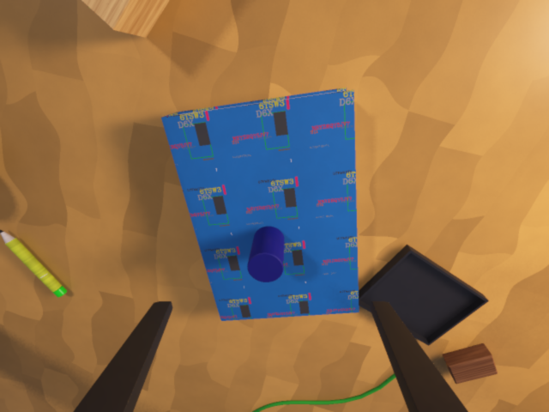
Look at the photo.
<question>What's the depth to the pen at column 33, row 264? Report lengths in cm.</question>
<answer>Maybe 30.6 centimeters.</answer>
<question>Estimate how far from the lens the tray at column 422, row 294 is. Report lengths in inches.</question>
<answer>Depth: 11.9 inches.</answer>
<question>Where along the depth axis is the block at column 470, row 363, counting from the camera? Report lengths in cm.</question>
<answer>I'd say 32.2 centimeters.</answer>
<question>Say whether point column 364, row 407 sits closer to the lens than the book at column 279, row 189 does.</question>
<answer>no</answer>
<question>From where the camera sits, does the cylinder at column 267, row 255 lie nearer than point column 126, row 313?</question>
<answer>yes</answer>
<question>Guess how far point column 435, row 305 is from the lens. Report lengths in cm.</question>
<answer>Close to 30.8 centimeters.</answer>
